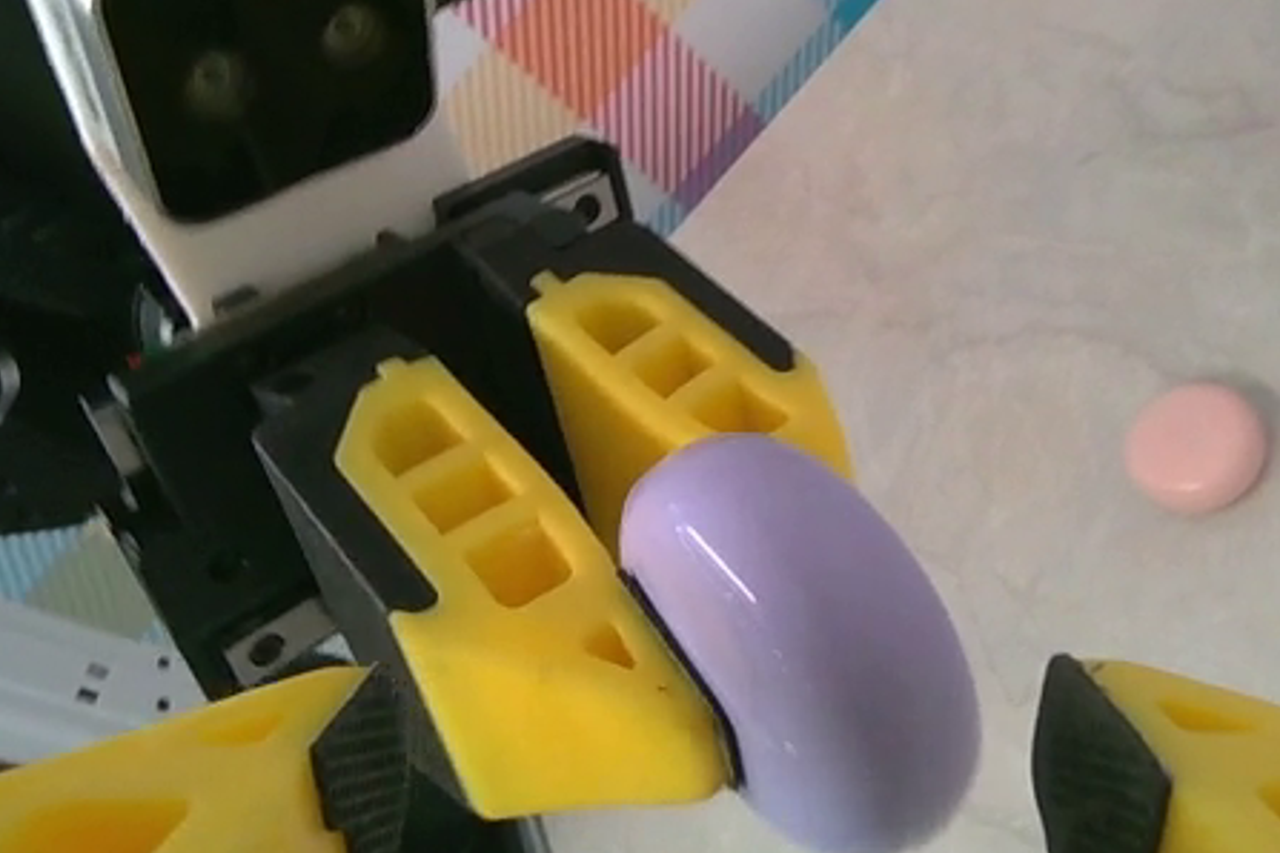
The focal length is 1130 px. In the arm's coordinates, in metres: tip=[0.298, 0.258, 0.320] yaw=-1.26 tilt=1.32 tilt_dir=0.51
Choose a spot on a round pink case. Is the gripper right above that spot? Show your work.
Round pink case: at (1198, 450)
Where the gripper would land: (899, 823)
Error right in the image ≈ -0.007 m (measured in the arm's xy plane; from this camera angle, the point appears right of the landing spot)
Error up in the image ≈ 0.206 m
Image right, in the arm's axes = (cos(yaw), sin(yaw)) = (cos(-1.26), sin(-1.26)) = (0.306, -0.952)
Image up, in the arm's axes = (-sin(yaw), cos(yaw)) = (0.952, 0.306)
Move = error right · image right + error up · image up = -0.007 · (0.306, -0.952) + 0.206 · (0.952, 0.306) = (0.194, 0.070) m
Goal = tip + move = (0.298, 0.258) + (0.194, 0.070) = (0.492, 0.328) m
Distance to move = √(0.194² + 0.070²) = 0.206 m
Lined up (within 0.02 m)? 0.206 ≥ 0.02, so no
